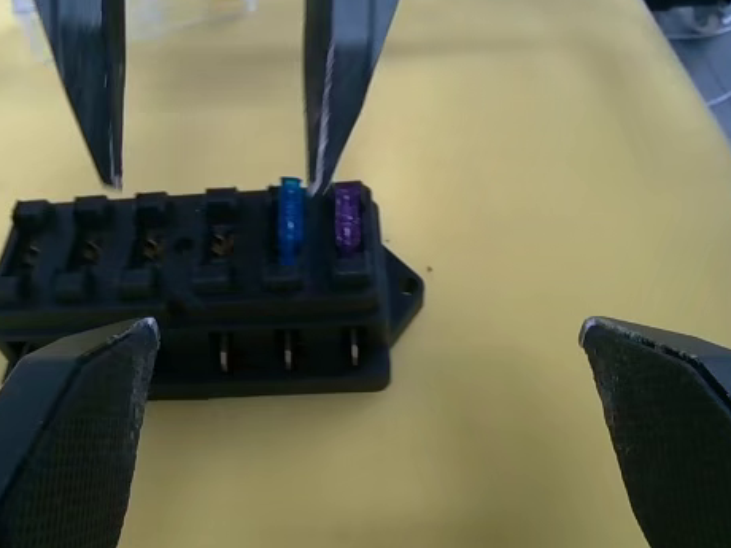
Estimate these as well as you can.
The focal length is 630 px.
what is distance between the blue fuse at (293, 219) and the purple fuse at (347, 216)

1.2 cm

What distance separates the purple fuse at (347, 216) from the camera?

13.7 cm

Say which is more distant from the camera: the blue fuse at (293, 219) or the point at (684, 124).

The point at (684, 124)

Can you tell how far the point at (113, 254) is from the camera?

13.6 cm

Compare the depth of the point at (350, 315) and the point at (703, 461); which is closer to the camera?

The point at (703, 461)

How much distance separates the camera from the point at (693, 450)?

7.6 cm

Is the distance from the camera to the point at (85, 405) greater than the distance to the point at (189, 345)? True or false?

False

